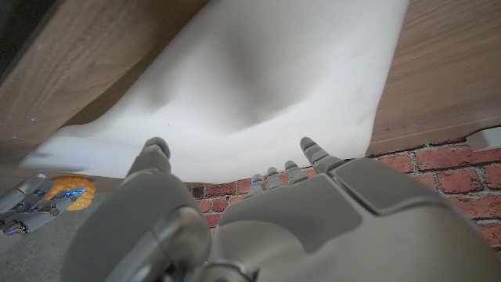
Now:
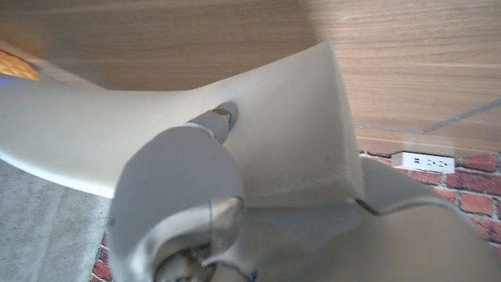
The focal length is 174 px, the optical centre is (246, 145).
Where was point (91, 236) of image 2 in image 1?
out of view
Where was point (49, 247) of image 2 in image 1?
out of view
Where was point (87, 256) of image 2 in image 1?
out of view
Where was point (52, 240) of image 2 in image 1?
out of view
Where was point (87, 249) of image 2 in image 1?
out of view
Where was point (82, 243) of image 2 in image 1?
out of view
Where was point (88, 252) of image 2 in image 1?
out of view
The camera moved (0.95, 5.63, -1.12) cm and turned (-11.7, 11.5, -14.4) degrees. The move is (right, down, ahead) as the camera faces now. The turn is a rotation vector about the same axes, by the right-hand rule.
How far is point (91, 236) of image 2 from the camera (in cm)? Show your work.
Match in image 1: out of view, so can't triangulate
Estimated depth ≈ 91.6 cm
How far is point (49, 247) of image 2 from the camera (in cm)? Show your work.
Match in image 1: out of view, so can't triangulate
Estimated depth ≈ 75.1 cm
